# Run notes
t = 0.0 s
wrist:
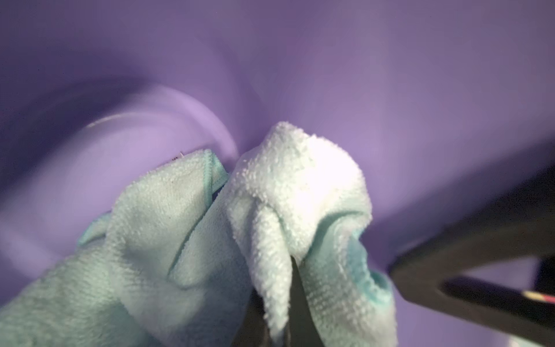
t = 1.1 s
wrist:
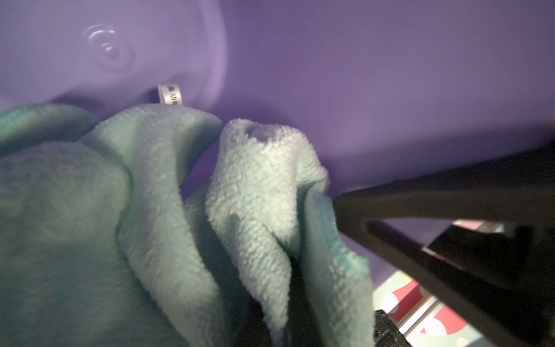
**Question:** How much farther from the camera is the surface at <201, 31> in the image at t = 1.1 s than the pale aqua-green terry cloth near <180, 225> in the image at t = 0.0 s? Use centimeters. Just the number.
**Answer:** 2.8

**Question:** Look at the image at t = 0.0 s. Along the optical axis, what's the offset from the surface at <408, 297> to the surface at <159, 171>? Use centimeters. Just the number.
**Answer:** 3.8

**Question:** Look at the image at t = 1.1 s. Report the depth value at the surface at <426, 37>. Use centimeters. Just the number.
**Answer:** 6.2

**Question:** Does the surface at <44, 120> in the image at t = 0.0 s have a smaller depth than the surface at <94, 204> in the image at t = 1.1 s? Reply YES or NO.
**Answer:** NO

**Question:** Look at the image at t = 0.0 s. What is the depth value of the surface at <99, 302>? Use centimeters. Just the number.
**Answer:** 8.6

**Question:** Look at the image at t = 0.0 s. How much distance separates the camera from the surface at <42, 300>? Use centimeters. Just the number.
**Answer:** 8.1

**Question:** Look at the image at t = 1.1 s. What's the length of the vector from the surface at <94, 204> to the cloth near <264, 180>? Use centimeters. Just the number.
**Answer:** 6.2

